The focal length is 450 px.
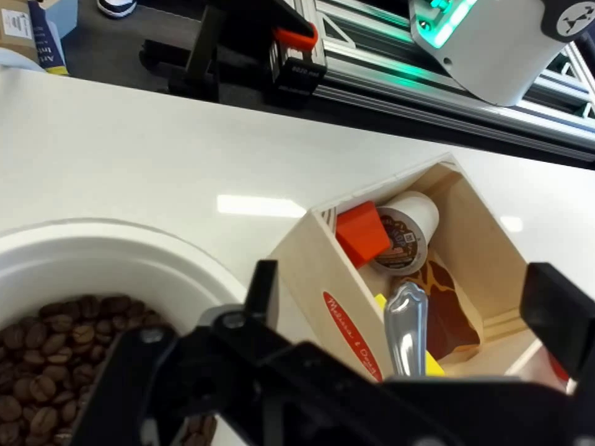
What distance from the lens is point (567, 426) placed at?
71 millimetres

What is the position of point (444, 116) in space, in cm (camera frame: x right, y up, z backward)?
(15.5, 11.2, -47.5)

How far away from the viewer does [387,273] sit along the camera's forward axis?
304 mm

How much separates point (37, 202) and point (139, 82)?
1.210 m

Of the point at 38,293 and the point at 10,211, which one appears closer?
the point at 38,293

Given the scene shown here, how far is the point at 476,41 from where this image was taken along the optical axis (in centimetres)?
45.0

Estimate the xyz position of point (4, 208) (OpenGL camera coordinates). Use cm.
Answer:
(-14.9, 0.7, -23.7)

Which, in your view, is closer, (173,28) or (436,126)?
(436,126)

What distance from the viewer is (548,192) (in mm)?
450

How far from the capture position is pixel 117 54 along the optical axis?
4.468 ft

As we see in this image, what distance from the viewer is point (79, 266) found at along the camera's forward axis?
199mm

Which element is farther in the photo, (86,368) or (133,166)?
(133,166)

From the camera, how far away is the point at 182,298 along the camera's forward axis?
0.706 ft

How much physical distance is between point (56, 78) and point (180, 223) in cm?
11.8

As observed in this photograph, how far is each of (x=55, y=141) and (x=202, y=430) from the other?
179mm

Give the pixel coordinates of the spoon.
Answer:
[408, 332]

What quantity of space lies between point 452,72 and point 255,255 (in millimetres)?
324

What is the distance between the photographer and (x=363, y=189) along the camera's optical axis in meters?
0.263
